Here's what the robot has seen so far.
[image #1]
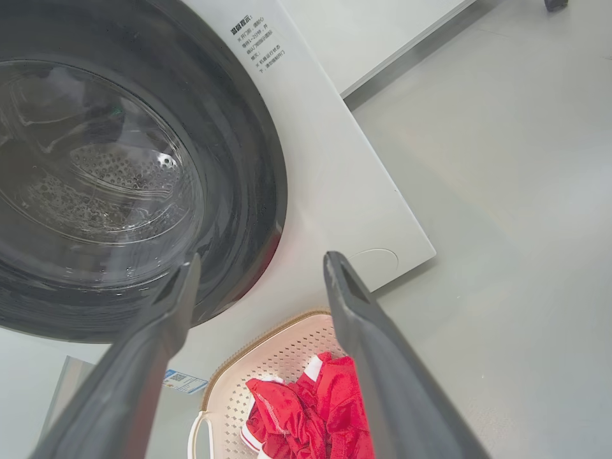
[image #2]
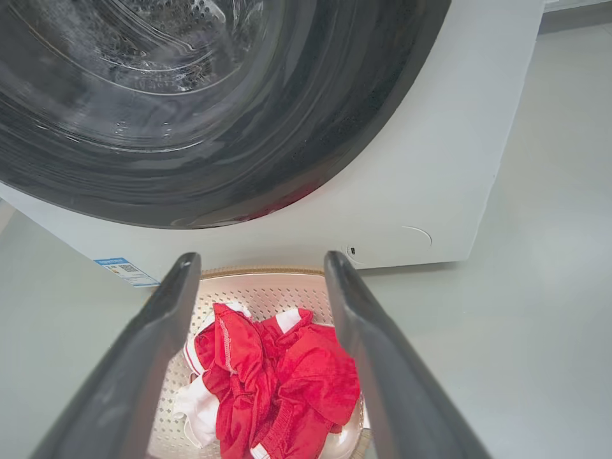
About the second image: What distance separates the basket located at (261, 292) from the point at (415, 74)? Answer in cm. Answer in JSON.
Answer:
{"result_cm": 31.0}
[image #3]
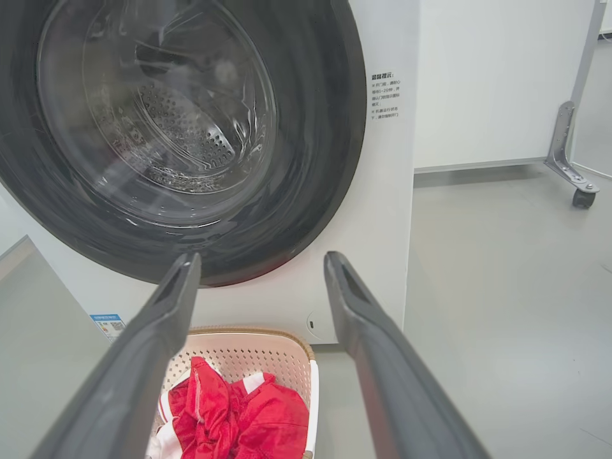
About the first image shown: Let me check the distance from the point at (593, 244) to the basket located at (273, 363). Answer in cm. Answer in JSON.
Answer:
{"result_cm": 50.7}
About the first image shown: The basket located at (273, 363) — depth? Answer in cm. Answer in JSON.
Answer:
{"result_cm": 52.6}
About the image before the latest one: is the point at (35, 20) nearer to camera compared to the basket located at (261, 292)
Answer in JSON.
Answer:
{"result": true}
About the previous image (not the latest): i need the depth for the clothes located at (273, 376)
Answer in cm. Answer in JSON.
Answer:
{"result_cm": 37.9}
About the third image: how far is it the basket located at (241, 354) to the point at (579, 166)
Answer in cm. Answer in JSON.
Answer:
{"result_cm": 122.5}
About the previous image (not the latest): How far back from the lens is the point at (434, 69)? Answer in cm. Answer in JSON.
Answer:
{"result_cm": 28.3}
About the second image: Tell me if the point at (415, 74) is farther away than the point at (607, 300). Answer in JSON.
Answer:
{"result": false}
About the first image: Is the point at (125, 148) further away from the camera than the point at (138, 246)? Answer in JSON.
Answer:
{"result": false}
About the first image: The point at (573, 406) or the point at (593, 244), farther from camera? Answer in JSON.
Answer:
{"result": "point at (593, 244)"}
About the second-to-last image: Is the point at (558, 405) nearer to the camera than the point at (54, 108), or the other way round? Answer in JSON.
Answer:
{"result": "point at (54, 108)"}
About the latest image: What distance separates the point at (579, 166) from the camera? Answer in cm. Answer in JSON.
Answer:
{"result_cm": 110.3}
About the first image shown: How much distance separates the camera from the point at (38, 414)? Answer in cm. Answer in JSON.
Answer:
{"result_cm": 94.1}
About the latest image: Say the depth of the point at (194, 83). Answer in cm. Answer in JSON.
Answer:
{"result_cm": 41.1}
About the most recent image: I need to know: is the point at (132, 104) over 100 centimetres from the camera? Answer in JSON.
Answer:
{"result": false}
